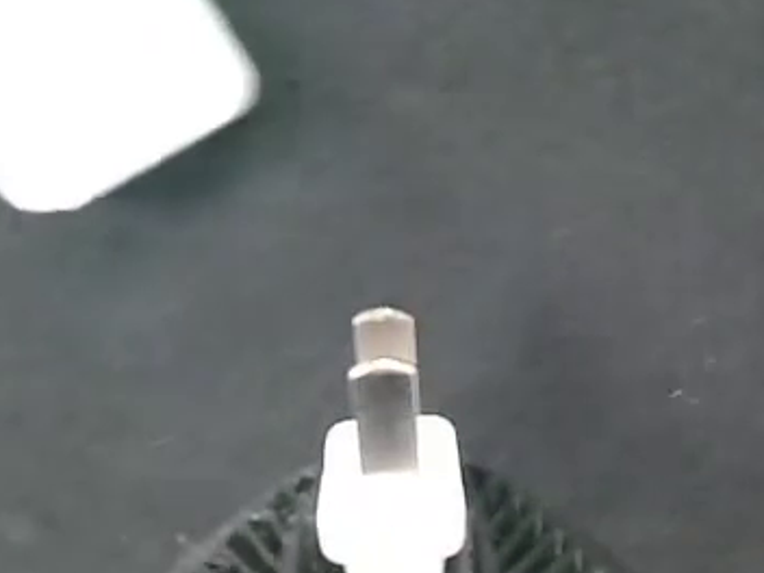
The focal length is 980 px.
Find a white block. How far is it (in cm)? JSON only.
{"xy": [29, 3], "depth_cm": 11.2}
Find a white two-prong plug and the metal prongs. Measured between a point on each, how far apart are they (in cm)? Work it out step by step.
White two-prong plug: pixel (389, 526), depth ≈ 11.4 cm
Metal prongs: pixel (383, 361), depth ≈ 11.3 cm
Gap in the image plane ≈ 1.9 cm
Depth gap = 11.4 − 11.3 = 0.1 cm
Total distance = √(gap in the image plane² + depth gap²) = √(1.9² + 0.1²) = 1.9 cm
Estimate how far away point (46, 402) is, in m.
0.147
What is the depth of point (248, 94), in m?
0.137
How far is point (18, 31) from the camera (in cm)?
11.2
